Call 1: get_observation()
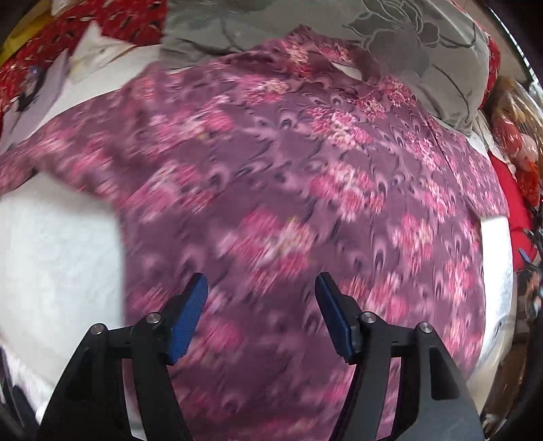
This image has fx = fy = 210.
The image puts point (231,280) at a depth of 135 mm.
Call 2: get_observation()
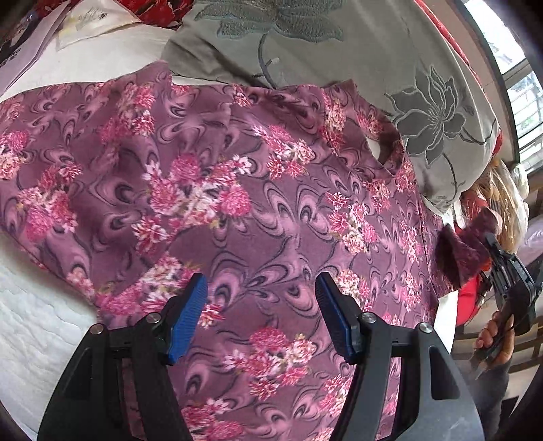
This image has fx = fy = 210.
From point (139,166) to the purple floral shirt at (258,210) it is 83 mm.
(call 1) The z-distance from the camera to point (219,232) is 149 mm.
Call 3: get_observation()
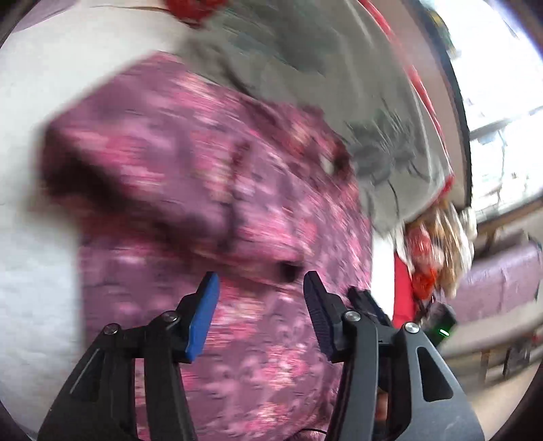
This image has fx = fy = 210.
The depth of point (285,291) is 214 mm.
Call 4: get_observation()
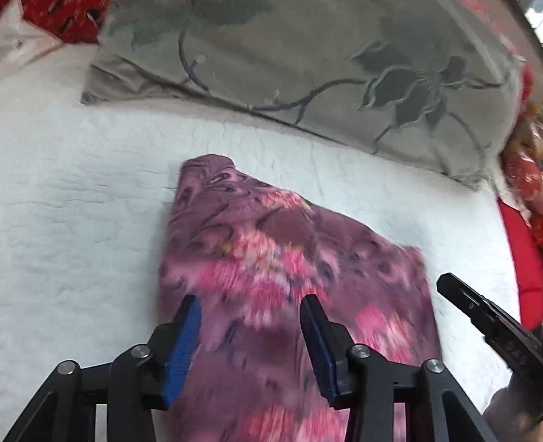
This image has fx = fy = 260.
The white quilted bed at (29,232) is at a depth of 123 mm.
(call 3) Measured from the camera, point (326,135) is 295 mm away.
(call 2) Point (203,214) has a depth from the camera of 127 mm.
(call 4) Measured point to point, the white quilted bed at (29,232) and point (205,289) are 138 mm apart.
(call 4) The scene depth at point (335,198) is 232 mm.
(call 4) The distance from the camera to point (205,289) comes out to 122 mm.
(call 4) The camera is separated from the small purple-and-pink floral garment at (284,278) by 138 mm.
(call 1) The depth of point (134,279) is 125 mm.
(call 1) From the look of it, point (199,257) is 139 mm from the camera.
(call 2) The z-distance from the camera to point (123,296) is 94 mm.
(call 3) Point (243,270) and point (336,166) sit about 236 mm from each other.
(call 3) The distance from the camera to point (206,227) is 139 mm.
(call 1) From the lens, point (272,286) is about 137 mm away.
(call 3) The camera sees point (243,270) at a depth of 179 mm.
